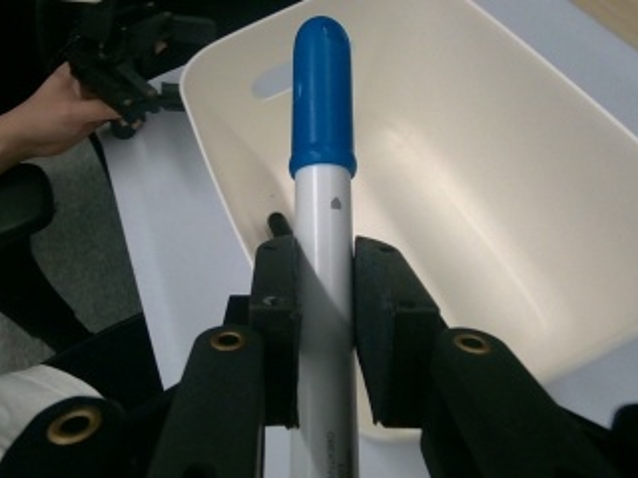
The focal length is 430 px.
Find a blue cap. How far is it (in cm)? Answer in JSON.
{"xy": [323, 134], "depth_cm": 10.7}
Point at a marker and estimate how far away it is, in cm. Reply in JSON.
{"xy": [323, 451], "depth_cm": 8.5}
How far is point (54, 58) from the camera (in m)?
0.40
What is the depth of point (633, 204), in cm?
20.7
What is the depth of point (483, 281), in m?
0.32
